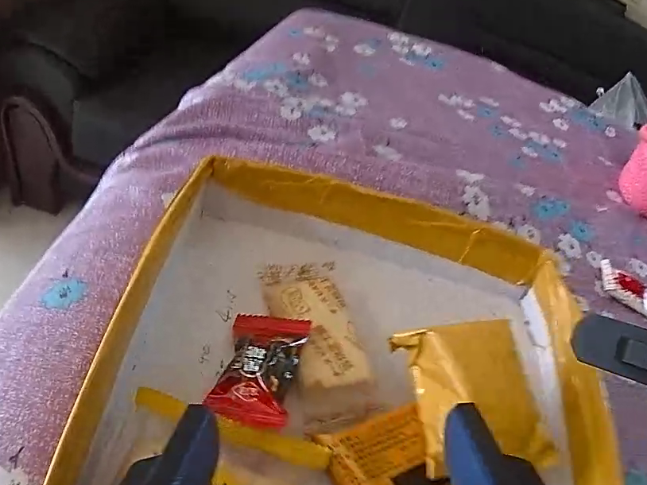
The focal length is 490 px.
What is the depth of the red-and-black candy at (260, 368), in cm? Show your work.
Real size ≈ 3.0 cm
Opposite edges: (230, 360), (296, 378)
Size in the image = √((296 - 230)² + (378 - 360)²) = 68 px
Distance from the camera = focal length × real size / size in the image = 490 × 3.0 / 68 = 21.6 cm
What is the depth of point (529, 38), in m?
1.268
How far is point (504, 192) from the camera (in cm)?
36.0
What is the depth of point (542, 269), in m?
0.284
